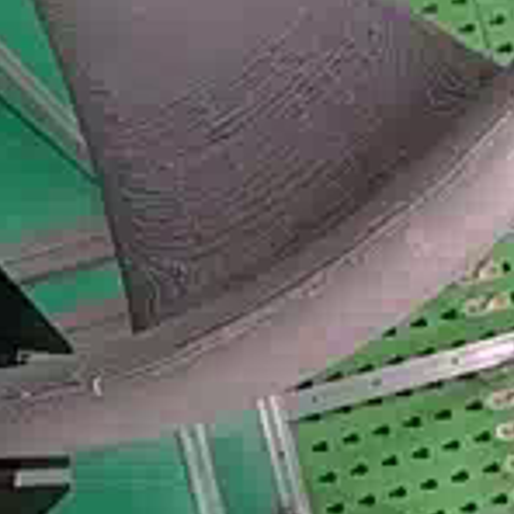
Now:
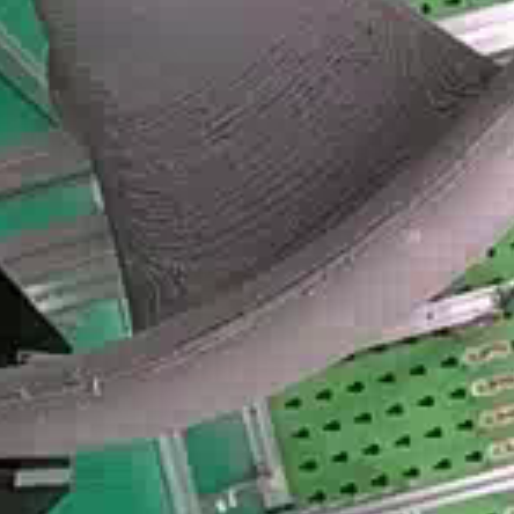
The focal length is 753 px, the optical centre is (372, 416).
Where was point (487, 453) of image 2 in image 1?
[513, 495]
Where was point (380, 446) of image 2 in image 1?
[406, 488]
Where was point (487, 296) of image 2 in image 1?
[512, 342]
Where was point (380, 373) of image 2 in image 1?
[406, 417]
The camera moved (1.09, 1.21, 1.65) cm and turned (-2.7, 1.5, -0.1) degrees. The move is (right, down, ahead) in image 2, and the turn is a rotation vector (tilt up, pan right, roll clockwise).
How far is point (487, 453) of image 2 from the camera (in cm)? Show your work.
In image 1: (513, 495)
Lens distortion: small
Corrected for the turn = (513, 495) rotated by (2.7, -1.5, 0.1) degrees = (492, 459)
Parallax in y = 459 - 453 = 6 px, too small to triangulate
Depth ≈ 115.6 cm
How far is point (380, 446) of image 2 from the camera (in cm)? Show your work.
In image 1: (406, 488)
Lens distortion: small
Corrected for the turn = (406, 488) rotated by (2.7, -1.5, 0.1) degrees = (386, 452)
Parallax in x = 386 - 380 = 6 px, too small to triangulate
Depth ≈ 116.2 cm
